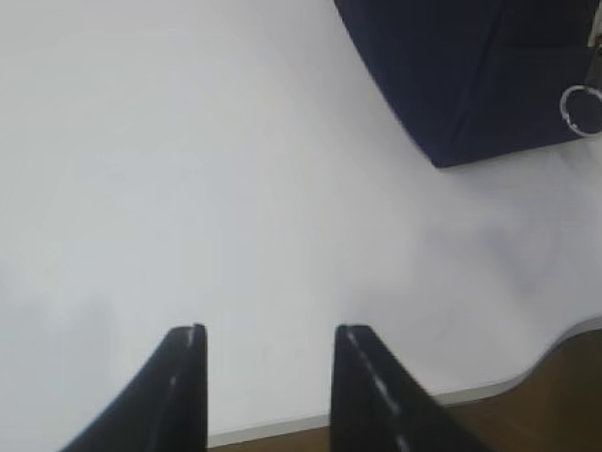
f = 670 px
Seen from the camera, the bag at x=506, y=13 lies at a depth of 333 mm.
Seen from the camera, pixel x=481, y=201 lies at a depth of 414 mm.
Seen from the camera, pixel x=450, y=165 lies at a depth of 418 mm.
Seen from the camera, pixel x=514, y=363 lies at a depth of 355 mm.
